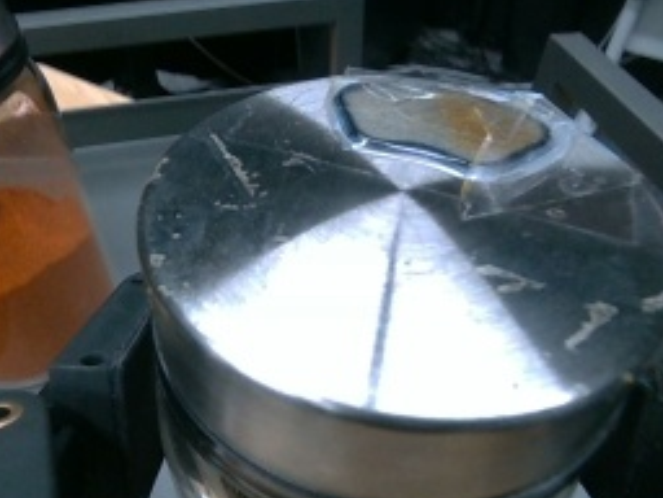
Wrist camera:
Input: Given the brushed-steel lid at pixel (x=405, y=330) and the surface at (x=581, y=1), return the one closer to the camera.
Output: The brushed-steel lid at pixel (x=405, y=330), it seems.
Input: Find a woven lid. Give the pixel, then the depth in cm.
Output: I can't answer that: there isn't a woven lid in the photo.
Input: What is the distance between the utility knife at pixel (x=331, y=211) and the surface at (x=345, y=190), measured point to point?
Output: I can't answer that: there isn't a utility knife in the photo.
